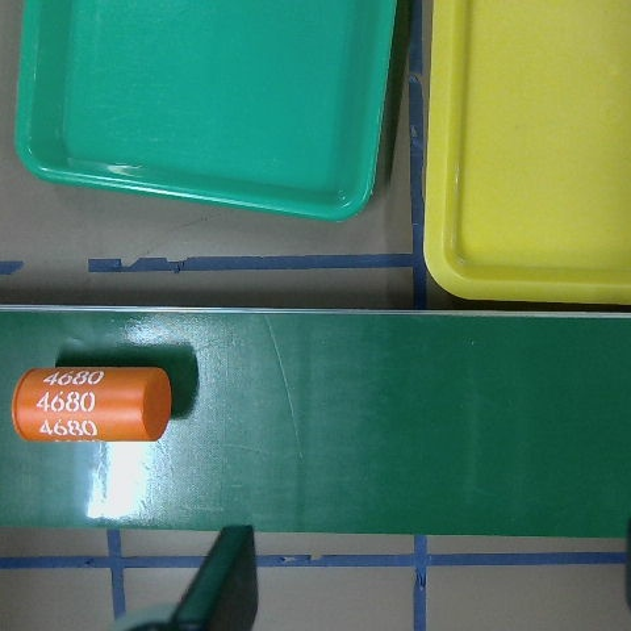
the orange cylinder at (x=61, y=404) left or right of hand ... Left
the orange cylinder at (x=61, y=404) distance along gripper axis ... 20.9 cm
